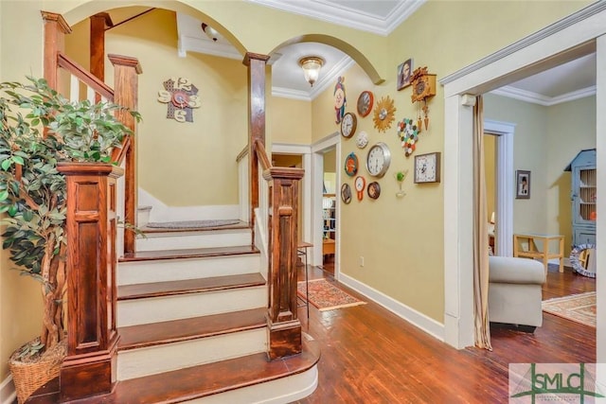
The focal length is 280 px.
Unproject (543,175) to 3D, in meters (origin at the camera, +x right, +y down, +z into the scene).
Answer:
(4.23, -0.47, 4.98)

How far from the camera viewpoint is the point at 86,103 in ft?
5.13

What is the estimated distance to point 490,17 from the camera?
81.4 inches

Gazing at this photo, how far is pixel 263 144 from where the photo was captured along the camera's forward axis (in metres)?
2.57

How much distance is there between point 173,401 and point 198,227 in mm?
1480

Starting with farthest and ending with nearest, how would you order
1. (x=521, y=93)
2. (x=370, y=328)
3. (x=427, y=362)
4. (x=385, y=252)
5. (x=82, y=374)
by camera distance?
(x=521, y=93), (x=385, y=252), (x=370, y=328), (x=427, y=362), (x=82, y=374)

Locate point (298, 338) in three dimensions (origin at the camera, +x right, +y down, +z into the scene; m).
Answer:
(-0.03, 0.86, 1.78)

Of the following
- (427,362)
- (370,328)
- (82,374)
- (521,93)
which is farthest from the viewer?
(521,93)

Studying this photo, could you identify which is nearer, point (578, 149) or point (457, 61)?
point (457, 61)

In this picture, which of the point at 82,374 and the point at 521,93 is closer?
the point at 82,374

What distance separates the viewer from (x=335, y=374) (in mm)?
1994

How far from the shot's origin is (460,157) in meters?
2.33

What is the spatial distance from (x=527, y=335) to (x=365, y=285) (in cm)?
163

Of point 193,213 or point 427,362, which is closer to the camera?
point 427,362

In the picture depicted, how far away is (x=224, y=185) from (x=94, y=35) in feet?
6.69

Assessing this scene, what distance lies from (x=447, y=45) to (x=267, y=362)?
9.22 ft

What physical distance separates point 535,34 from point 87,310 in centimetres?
300

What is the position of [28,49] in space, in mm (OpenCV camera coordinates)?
(-1748, -972, 1809)

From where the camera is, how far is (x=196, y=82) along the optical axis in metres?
3.61

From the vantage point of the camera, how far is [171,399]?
1405mm

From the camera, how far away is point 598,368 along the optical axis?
1.54 m

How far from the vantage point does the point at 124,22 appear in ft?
10.9

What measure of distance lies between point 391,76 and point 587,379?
9.80ft
